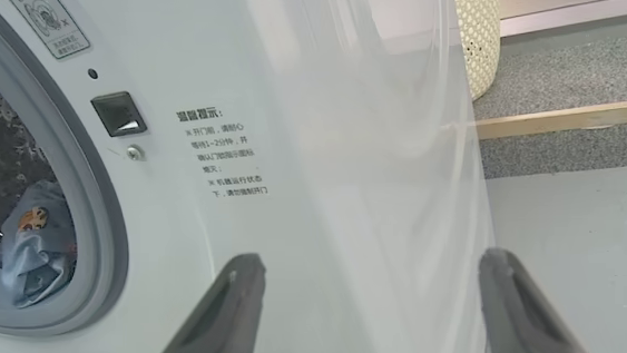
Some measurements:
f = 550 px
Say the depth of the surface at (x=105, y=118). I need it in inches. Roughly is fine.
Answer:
around 12 in
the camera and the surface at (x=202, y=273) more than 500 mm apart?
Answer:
nope
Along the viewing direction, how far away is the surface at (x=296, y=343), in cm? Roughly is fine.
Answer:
around 32 cm
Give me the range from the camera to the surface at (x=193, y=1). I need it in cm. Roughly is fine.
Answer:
around 22 cm
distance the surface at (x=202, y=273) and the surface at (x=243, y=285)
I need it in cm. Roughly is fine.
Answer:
around 25 cm
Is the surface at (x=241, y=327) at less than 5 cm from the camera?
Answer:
nope
